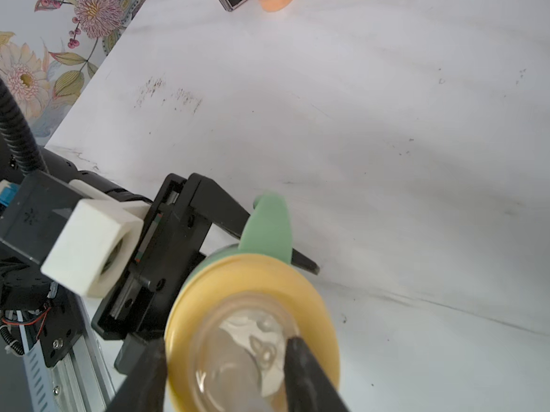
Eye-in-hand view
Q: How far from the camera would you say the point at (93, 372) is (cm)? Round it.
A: ~35 centimeters
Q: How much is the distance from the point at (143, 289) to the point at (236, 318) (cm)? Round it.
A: ~10 centimeters
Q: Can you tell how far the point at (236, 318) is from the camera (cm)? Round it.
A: ~11 centimeters
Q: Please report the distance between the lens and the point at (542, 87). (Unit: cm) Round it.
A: ~26 centimeters
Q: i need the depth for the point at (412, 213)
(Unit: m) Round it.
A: ~0.27 meters
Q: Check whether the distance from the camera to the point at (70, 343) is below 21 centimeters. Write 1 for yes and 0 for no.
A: 0
